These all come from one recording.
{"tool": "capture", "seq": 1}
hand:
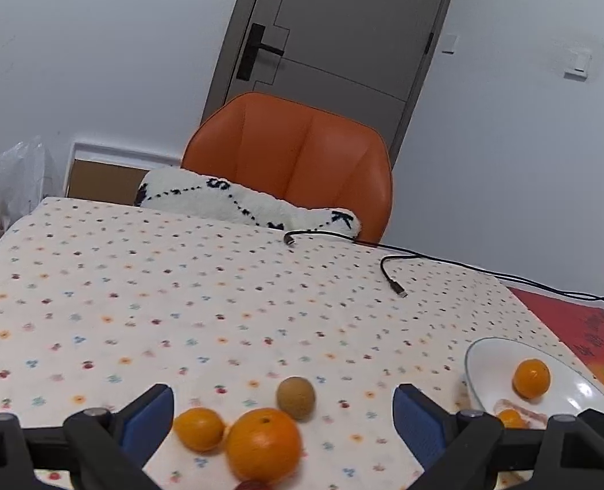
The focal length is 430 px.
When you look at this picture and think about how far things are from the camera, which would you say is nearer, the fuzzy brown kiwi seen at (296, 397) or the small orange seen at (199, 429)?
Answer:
the small orange
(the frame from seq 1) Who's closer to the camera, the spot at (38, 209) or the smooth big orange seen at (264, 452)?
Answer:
the smooth big orange seen at (264, 452)
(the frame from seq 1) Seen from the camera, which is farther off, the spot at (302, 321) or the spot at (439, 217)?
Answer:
the spot at (439, 217)
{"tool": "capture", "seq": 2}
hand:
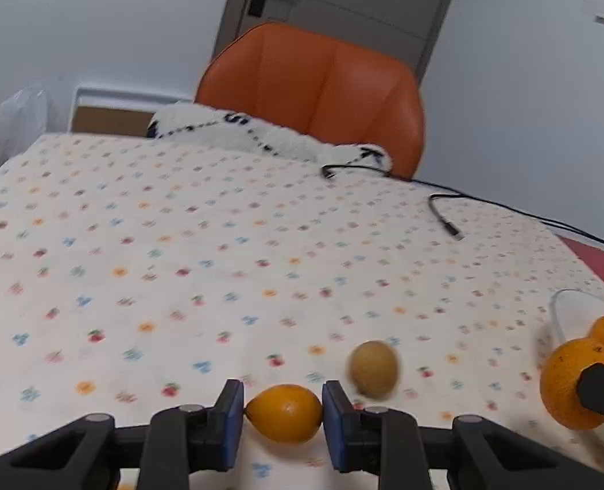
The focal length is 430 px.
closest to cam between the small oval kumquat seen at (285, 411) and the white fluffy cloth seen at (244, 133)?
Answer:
the small oval kumquat
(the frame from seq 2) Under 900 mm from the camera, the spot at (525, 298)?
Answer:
yes
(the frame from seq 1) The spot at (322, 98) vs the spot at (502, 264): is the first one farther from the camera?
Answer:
yes
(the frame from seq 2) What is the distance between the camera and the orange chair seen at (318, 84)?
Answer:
approx. 883 mm
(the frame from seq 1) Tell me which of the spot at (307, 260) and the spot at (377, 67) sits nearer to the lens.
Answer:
the spot at (307, 260)
